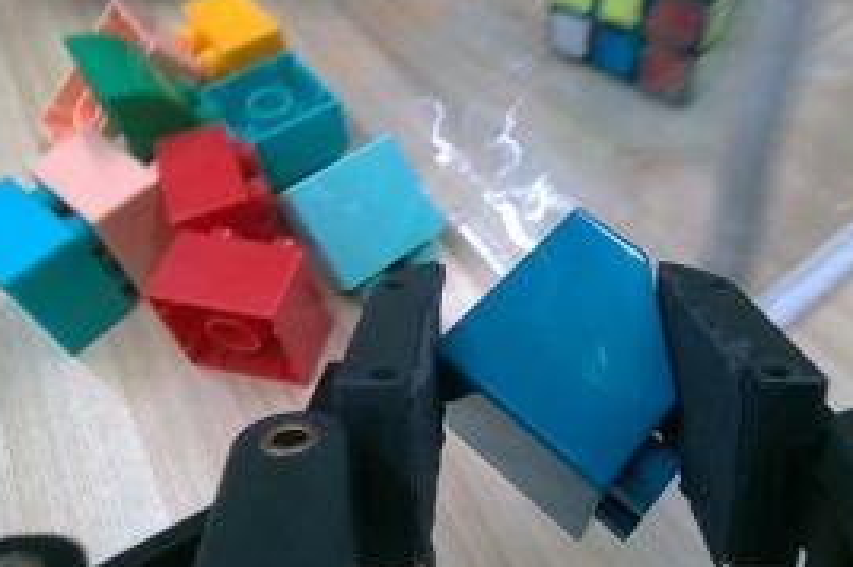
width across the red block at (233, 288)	41 millimetres
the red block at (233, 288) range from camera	149 millimetres
